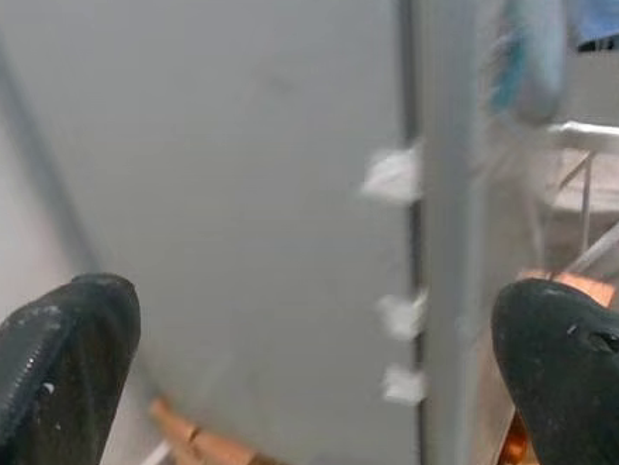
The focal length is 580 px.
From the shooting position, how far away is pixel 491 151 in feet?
1.194

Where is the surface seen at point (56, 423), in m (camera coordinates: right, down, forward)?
(-0.030, 0.022, 0.064)

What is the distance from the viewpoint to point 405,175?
0.345 m

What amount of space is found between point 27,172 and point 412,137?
43.2 centimetres

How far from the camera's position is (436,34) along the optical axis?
0.966 ft

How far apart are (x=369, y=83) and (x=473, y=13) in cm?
6.3

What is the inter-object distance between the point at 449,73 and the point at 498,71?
5.4 centimetres

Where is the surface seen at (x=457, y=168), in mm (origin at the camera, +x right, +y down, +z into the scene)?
(84, -36, 333)

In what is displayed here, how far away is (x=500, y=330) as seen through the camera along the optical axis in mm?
102

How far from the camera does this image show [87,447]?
2.90 inches

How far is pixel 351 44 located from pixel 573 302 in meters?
0.255

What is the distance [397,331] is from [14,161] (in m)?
0.422

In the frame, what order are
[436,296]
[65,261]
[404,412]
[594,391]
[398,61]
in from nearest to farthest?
[594,391]
[398,61]
[436,296]
[404,412]
[65,261]

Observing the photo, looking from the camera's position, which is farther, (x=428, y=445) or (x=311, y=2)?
(x=428, y=445)

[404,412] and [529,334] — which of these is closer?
[529,334]

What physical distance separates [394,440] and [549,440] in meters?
0.461

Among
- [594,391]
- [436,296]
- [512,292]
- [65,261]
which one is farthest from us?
[65,261]

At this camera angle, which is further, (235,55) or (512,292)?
(235,55)

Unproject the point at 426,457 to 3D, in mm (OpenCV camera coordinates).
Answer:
(105, 202, 507)

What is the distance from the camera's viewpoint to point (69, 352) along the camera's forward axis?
2.69 inches

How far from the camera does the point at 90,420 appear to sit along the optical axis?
0.244 ft

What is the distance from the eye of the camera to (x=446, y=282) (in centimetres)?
38.5

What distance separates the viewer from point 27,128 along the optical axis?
1.776ft
